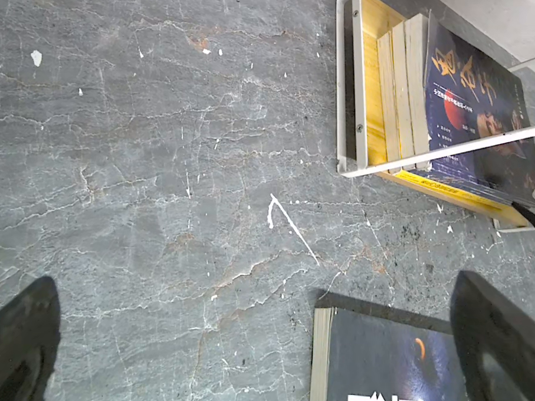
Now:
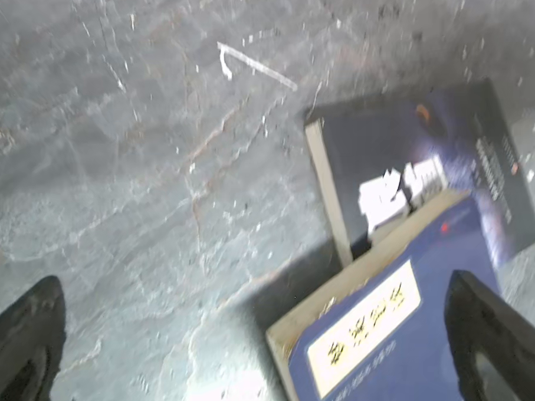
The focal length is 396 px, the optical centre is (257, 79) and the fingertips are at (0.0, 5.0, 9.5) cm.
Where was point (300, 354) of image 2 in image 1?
out of view
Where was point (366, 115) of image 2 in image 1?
[371, 324]
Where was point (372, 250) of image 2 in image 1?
out of view
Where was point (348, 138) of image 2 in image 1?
[351, 340]
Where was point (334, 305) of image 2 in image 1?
out of view
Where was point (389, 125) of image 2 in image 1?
[388, 344]
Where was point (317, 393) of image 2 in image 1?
out of view
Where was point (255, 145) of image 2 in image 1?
[270, 303]
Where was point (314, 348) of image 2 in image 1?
out of view
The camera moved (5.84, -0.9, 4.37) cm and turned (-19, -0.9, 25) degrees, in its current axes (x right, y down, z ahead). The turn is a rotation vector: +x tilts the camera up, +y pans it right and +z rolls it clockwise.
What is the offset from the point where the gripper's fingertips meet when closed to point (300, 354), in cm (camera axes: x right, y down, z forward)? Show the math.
Same point in image 1: out of view, so can't triangulate
Estimated depth ~ 22.0 cm
Right of the camera ~ 2.4 cm
Down from the camera ~ 14.3 cm
From the fingertips = (right, down, depth) - fingertips = (2.4, 14.3, 22.0) - (0.0, 5.0, 9.5) = (2.4, 9.3, 12.5) cm
Between the fingers? no
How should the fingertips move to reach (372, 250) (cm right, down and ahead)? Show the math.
Same point in image 1: out of view, so can't triangulate
Estimated depth ~ 27.3 cm
Right of the camera ~ 8.0 cm
Down from the camera ~ 11.1 cm
From the fingertips = (right, down, depth) - fingertips = (8.0, 11.1, 27.3) - (0.0, 5.0, 9.5) = (8.0, 6.1, 17.8) cm
Between the fingers? no
